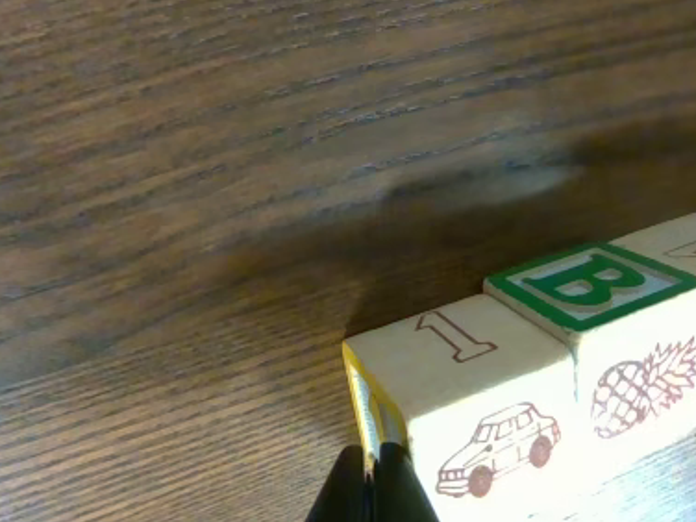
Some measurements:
### Estimate depth: the point at (493, 421).
A. 14.8cm B. 9.1cm
B. 9.1cm

### Of the point at (550, 84) and the point at (156, 47), which is a longer way from the camera?
A. the point at (156, 47) B. the point at (550, 84)
B. the point at (550, 84)

### Depth to the point at (454, 182), please.
A. 5.8cm B. 3.0cm C. 11.2cm
C. 11.2cm

